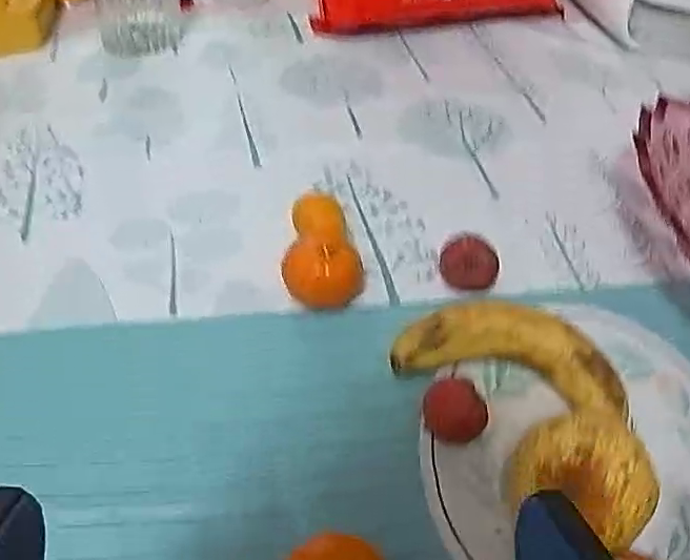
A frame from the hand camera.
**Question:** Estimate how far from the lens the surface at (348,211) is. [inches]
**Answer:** 16.8

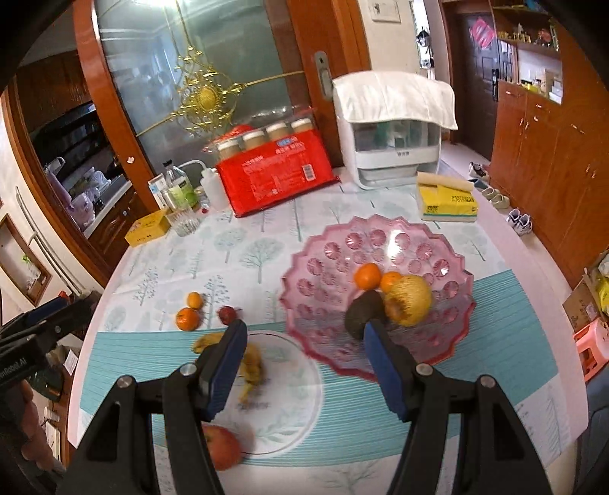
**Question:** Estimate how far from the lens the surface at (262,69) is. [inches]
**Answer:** 19.6

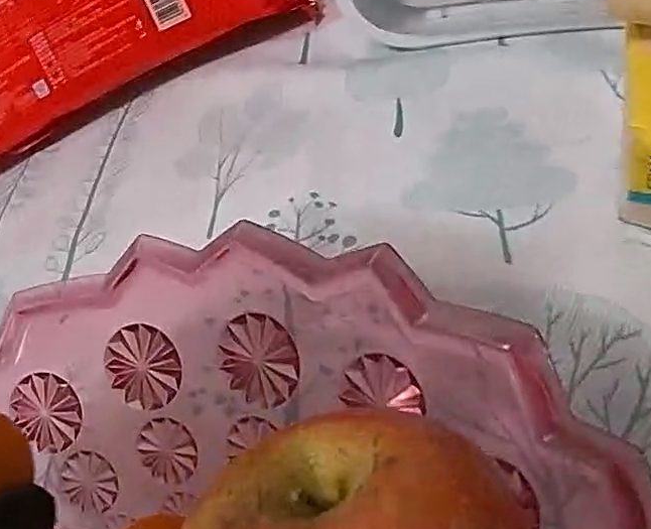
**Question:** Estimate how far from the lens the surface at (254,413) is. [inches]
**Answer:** 7.4

